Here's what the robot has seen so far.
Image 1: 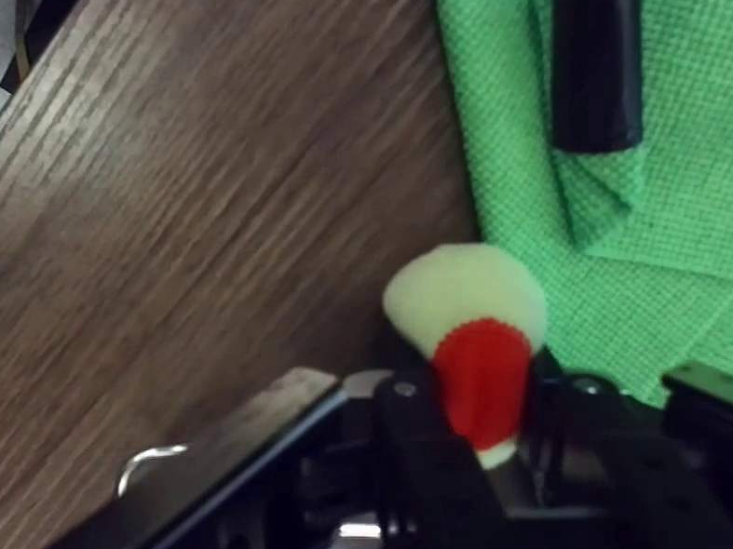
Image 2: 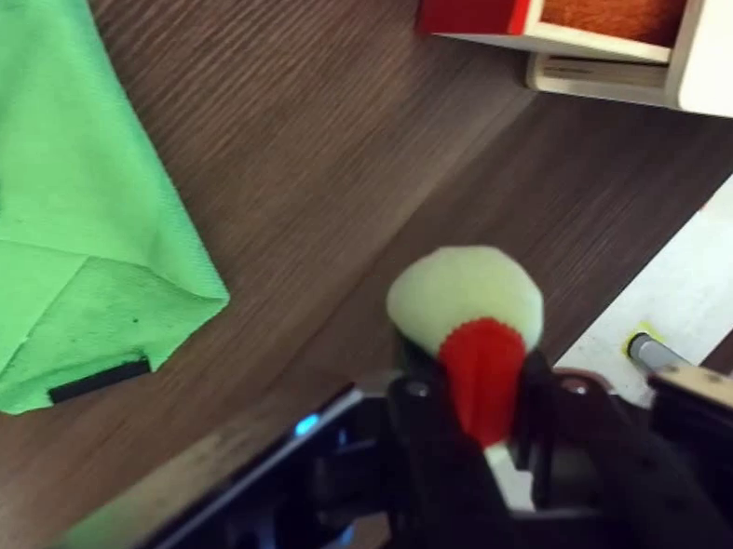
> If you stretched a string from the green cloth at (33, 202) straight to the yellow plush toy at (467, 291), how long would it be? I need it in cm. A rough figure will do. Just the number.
22
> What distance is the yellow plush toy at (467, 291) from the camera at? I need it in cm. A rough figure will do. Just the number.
16
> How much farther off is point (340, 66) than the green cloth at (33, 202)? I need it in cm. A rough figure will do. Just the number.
5
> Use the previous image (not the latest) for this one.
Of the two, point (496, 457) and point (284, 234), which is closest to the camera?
point (496, 457)
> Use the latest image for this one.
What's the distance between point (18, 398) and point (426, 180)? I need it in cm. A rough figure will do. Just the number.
23
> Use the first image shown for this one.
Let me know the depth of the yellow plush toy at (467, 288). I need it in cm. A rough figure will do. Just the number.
16
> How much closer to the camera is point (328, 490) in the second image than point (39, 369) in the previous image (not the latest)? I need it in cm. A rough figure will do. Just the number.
7
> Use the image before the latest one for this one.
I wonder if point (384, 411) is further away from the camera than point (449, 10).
nope
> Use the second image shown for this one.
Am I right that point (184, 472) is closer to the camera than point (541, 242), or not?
yep
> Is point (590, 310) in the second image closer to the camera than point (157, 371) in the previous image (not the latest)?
nope
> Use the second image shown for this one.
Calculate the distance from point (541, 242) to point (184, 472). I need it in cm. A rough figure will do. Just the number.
35
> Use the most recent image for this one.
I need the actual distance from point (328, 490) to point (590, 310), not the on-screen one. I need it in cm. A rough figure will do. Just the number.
37
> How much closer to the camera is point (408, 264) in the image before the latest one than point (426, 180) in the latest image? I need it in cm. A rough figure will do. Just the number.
21
